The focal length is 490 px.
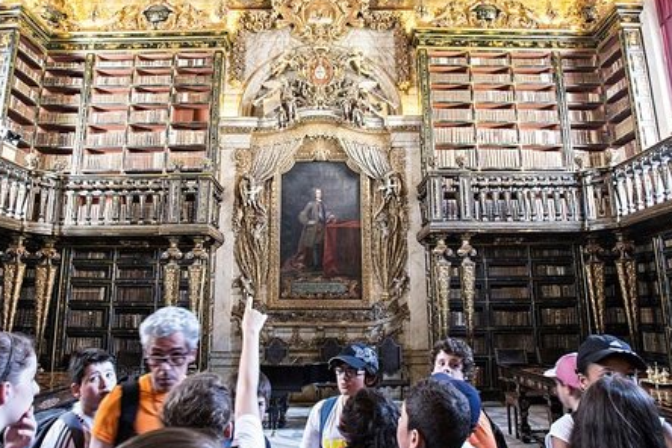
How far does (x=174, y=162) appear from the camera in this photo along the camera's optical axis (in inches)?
351

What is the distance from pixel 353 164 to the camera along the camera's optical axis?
9.04 m

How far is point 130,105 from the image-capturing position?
9.01 m

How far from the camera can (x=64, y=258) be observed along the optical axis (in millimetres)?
8045

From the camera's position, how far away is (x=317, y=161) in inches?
357

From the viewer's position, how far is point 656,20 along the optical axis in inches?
336

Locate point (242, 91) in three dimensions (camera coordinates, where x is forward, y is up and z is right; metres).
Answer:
(9.44, 2.58, -1.82)

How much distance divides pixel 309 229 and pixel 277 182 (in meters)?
1.05

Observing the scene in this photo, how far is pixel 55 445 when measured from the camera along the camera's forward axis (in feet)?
5.95

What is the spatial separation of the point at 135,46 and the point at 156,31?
0.49 m

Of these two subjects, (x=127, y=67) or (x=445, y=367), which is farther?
(x=127, y=67)

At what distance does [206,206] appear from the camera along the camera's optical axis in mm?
7928

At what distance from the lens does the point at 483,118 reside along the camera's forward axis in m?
9.13

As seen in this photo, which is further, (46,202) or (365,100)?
(365,100)

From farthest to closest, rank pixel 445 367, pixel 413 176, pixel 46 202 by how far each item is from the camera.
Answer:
pixel 413 176 > pixel 46 202 > pixel 445 367

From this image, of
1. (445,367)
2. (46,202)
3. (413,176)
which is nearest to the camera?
(445,367)

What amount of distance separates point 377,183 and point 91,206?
485 centimetres

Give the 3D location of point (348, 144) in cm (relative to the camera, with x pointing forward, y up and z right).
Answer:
(909, 149, 23)

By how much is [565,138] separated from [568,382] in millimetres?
7633

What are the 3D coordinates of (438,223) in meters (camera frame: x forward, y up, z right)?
(7.90, 0.03, 1.62)

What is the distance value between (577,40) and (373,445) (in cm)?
982

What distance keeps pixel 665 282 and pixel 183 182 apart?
7.30m

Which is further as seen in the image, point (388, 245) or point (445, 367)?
point (388, 245)
